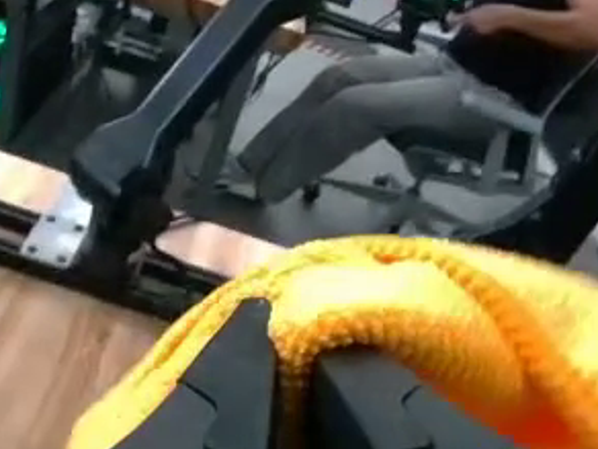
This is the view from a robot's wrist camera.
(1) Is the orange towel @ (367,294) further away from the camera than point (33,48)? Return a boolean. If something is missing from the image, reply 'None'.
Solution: false
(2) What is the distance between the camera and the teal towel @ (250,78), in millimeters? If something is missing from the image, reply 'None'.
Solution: None
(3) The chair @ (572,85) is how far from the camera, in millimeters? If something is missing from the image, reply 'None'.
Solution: 2034
